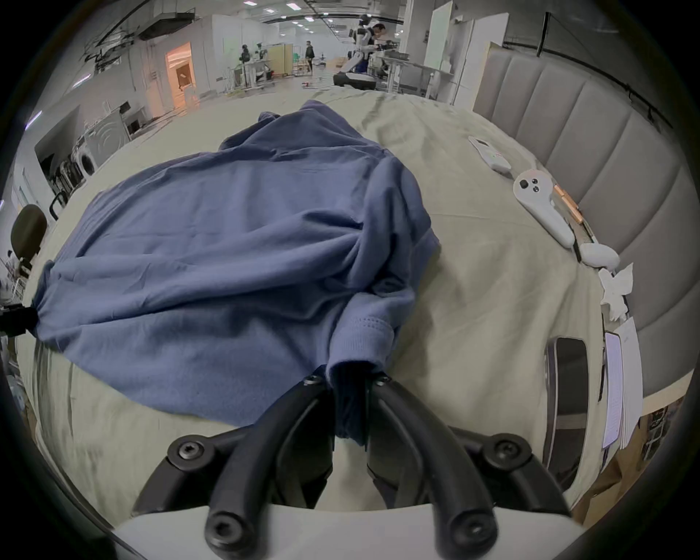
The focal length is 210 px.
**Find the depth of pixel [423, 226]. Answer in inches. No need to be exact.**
5 in.

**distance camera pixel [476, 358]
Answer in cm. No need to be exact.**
12 cm.

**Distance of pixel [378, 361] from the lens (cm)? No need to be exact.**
9 cm.

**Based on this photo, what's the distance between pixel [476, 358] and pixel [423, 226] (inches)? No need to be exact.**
4 in.

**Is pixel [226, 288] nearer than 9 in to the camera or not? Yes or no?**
Yes.

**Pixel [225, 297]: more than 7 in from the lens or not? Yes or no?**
No.

